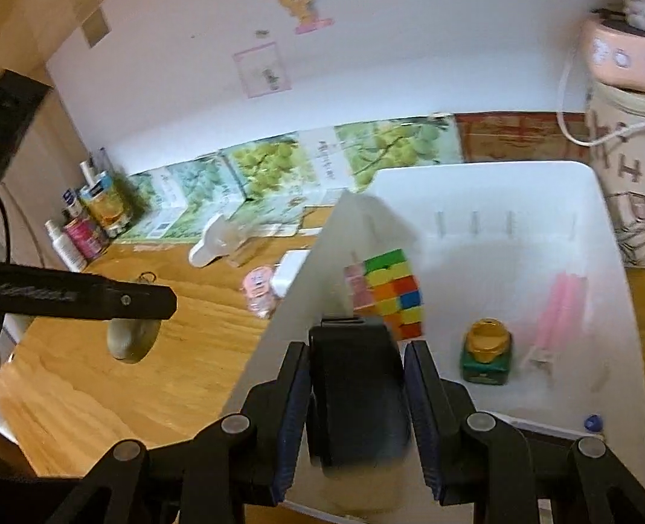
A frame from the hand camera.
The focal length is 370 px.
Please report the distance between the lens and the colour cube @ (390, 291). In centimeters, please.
Looks like 28.8cm.

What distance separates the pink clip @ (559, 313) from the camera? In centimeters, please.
Somewhere near 25.6cm.

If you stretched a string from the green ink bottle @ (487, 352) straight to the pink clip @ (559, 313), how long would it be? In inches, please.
Approximately 3.3in.

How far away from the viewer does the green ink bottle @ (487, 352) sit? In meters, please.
Somewhere near 0.233m.

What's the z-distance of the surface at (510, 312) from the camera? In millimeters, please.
It's about 293mm away.

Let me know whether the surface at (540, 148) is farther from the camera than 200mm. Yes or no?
yes

